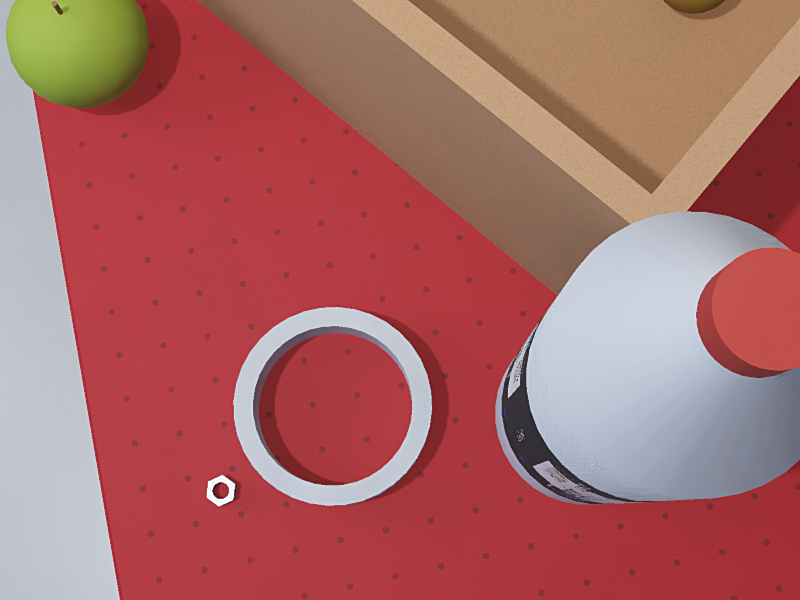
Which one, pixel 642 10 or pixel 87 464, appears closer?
pixel 642 10

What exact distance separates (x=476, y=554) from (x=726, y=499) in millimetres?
125

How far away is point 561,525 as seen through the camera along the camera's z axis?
0.59 meters

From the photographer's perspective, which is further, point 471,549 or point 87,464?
point 87,464

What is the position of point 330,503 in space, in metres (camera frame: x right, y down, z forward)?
(-0.033, 0.095, 0.564)

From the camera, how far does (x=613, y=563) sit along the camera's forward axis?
1.910 feet

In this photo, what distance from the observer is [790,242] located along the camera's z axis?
2.001 feet

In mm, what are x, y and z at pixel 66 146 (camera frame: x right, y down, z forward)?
(-172, -79, 620)

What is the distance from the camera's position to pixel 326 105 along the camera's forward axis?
2.040ft

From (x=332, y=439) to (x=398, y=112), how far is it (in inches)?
6.53

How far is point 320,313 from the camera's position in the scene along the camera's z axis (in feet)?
1.90

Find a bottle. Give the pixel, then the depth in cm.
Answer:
(661, 368), 32.4 cm

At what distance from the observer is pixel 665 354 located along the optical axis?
1.053 ft

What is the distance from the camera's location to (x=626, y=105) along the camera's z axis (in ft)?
2.03

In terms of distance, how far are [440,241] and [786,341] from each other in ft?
1.09

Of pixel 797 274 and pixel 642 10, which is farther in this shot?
pixel 642 10

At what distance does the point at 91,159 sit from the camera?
61.9 cm

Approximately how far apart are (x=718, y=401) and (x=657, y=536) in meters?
0.28
